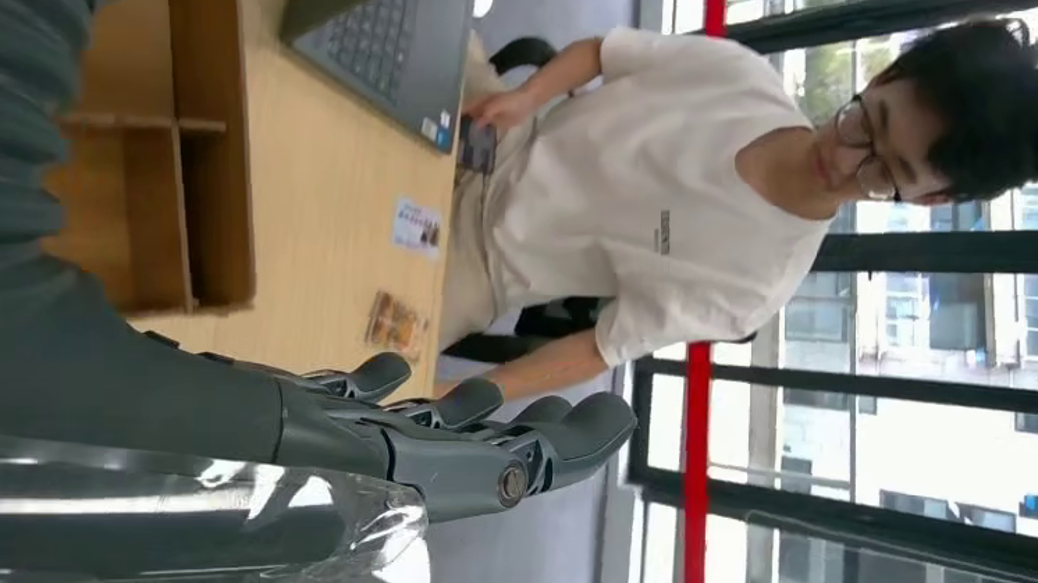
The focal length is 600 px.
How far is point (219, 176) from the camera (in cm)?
33.2
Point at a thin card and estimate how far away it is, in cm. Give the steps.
Pixel: (416, 219)
Endpoints: (410, 249), (427, 207)
Size in the image = sqrt((427 - 410)^2 + (249 - 207)^2) = 45 px
Actual size: about 5.1 cm
Depth = focal length * actual size / size in the image = 600 * 5.1 / 45 = 68.0 cm
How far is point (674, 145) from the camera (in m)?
0.90
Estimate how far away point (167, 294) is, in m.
0.31
